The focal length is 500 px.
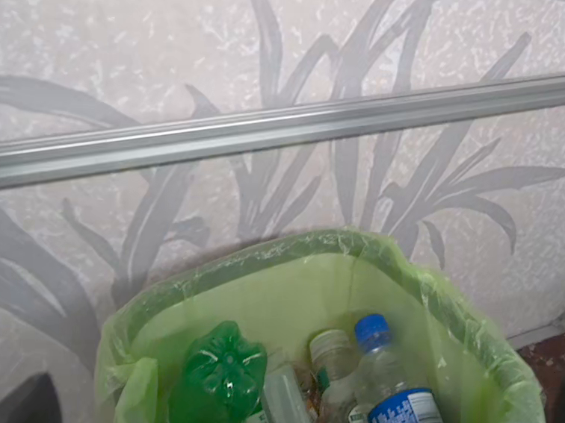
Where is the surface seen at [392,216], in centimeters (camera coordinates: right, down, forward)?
(14.4, 0.3, 65.6)

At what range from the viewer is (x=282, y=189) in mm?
587

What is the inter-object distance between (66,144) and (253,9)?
211mm

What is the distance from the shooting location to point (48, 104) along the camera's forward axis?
1.530 feet

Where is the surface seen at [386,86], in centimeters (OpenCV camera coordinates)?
(12.2, -13.8, 56.6)

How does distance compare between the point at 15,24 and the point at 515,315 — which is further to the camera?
the point at 515,315

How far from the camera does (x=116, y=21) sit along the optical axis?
0.45 meters

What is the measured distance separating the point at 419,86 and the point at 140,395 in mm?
424

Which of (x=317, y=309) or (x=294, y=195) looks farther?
(x=294, y=195)

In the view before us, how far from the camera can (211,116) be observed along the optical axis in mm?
519

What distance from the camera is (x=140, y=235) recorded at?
0.56 meters

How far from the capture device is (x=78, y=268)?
55.3 cm

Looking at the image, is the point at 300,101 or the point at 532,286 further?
the point at 532,286

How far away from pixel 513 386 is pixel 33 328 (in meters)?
0.47

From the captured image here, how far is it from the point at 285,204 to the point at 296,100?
0.392ft

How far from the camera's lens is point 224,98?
1.690 ft

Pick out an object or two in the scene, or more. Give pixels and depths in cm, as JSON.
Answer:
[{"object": "blue-capped bottle", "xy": [394, 418], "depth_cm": 41.2}, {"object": "green bottle", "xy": [212, 392], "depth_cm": 37.5}]

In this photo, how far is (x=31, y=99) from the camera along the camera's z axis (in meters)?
0.46
